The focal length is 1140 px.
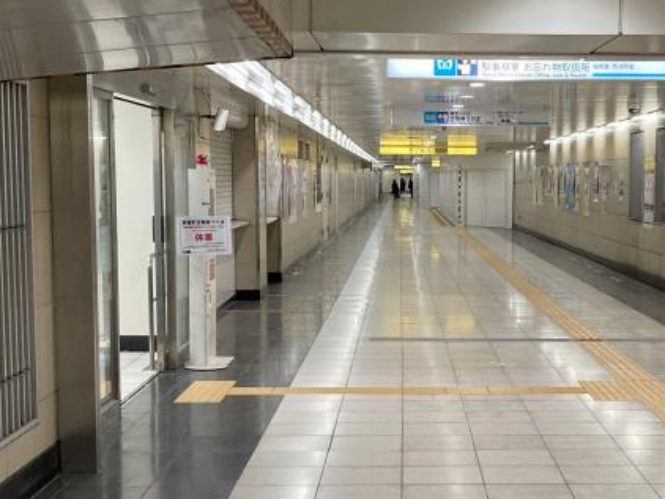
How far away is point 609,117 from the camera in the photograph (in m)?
18.4

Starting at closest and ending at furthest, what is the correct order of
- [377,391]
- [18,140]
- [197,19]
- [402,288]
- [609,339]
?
[197,19]
[18,140]
[377,391]
[609,339]
[402,288]

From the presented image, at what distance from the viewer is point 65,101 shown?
6.39 metres

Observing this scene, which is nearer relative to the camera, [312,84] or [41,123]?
[41,123]

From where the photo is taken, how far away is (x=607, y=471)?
6285 mm

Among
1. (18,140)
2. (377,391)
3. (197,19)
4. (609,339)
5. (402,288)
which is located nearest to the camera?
(197,19)

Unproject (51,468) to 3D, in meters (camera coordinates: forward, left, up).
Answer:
(6.35, 1.52, -1.20)

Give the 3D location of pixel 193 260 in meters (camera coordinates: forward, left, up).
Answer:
(9.72, 1.15, -0.10)

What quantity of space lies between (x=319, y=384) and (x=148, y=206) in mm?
2476

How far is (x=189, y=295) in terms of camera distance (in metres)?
9.77

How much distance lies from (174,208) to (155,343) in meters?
1.17

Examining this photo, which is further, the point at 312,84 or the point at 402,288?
the point at 402,288

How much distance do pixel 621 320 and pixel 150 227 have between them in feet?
18.8

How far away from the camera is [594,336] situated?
1173 centimetres

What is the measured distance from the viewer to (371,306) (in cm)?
1482

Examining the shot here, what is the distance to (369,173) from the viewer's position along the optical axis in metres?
65.4

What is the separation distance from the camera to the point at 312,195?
25.2 metres

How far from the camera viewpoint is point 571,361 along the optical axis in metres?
10.1

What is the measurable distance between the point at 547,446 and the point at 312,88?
7547mm

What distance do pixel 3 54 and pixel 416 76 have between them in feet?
16.8

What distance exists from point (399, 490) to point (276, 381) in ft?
11.1

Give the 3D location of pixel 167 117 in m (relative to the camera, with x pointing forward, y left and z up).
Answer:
(9.75, 1.35, 1.09)

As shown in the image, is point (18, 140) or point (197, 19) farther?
point (18, 140)
